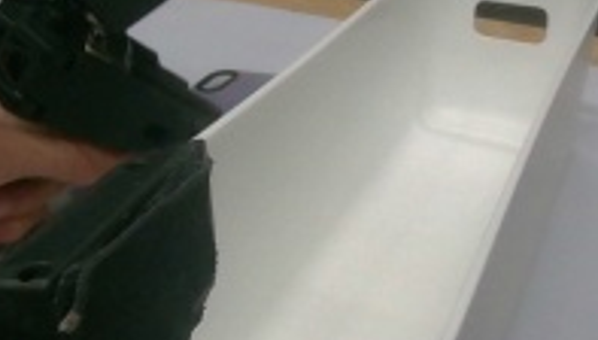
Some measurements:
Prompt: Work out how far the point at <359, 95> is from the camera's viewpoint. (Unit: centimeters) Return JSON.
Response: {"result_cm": 29.4}

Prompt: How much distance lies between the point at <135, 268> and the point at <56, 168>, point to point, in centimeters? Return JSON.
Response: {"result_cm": 21.9}

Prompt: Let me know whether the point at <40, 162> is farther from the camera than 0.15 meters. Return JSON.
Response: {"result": true}

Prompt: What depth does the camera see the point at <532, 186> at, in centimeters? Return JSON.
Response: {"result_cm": 21.1}

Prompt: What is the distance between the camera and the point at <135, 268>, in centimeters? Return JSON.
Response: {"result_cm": 8.0}

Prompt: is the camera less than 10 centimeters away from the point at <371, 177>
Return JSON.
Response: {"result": false}

